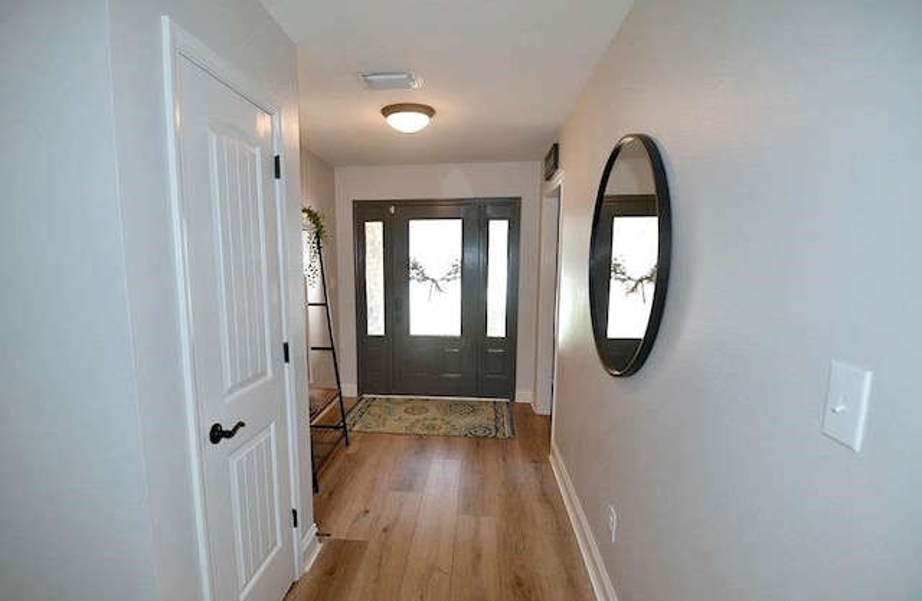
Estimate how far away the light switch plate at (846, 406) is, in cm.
58.2
